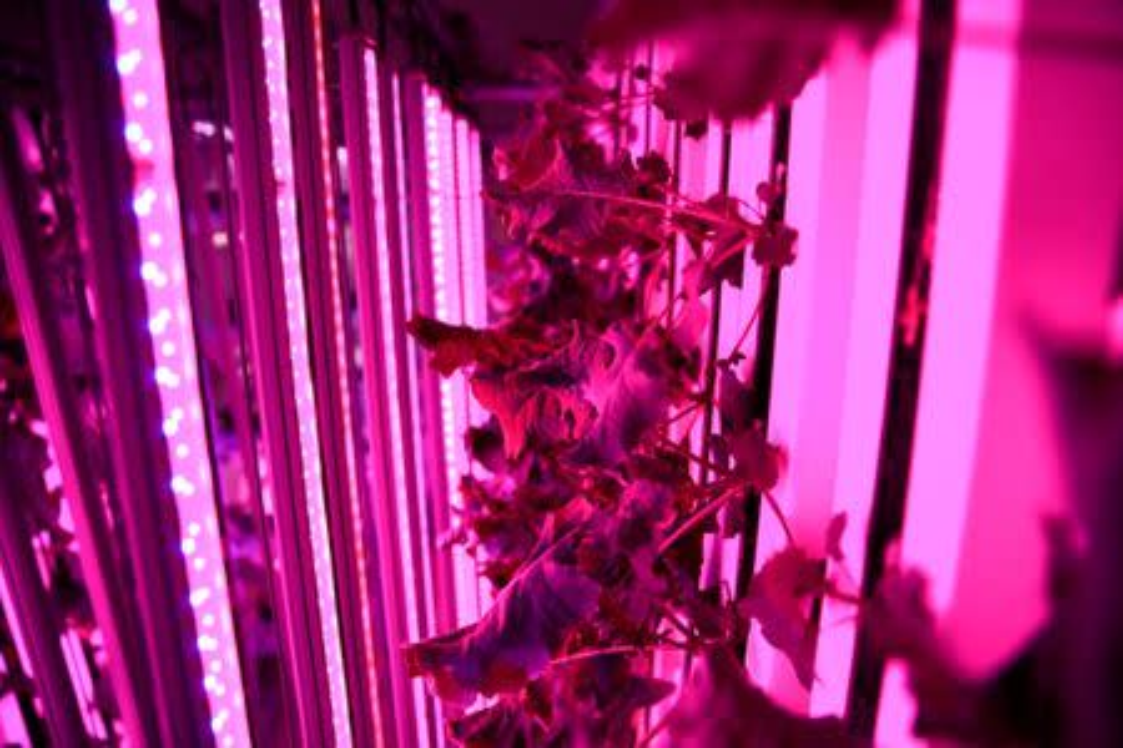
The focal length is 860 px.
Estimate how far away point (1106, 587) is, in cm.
30.9
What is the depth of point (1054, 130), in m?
0.406
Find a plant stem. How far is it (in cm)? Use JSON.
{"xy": [662, 208], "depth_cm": 73.0}
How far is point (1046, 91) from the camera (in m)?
0.404
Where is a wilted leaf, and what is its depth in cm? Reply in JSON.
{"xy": [507, 634], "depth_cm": 60.9}
